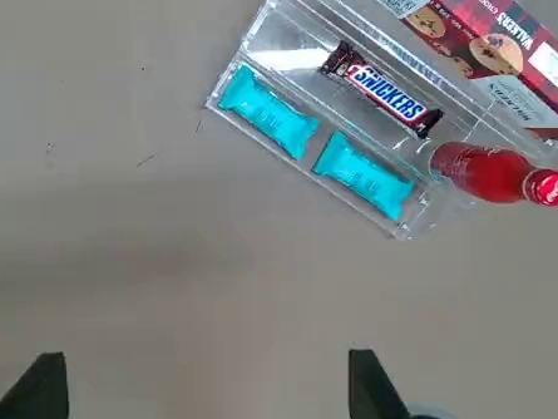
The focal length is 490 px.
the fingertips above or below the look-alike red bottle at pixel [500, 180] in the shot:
below
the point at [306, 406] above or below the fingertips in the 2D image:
below
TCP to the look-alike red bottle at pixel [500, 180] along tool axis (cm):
27.0
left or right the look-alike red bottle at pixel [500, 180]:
right
